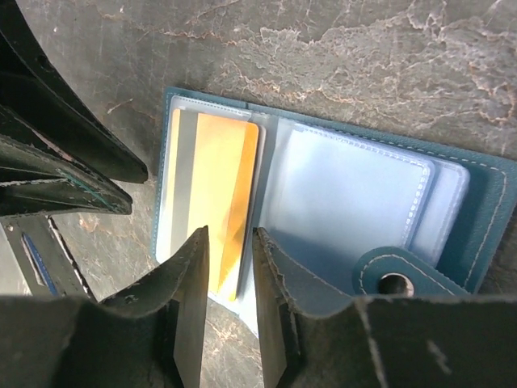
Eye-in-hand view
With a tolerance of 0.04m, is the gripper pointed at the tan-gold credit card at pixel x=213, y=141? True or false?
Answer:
True.
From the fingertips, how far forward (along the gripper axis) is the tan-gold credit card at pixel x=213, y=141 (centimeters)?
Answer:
4.3
